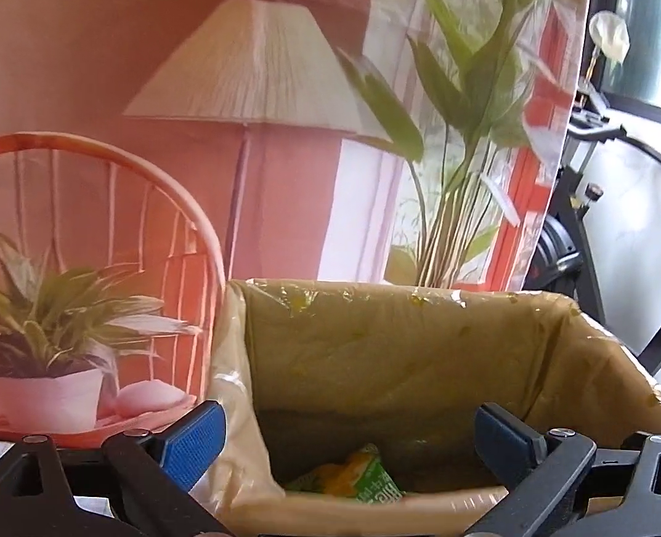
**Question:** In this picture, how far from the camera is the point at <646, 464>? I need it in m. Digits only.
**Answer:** 0.070

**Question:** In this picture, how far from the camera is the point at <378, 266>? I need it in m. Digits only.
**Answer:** 0.566

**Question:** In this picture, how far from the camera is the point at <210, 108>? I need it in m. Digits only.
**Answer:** 0.388

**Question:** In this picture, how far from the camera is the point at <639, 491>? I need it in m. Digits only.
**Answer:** 0.062

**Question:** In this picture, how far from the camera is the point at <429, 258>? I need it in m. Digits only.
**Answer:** 0.587

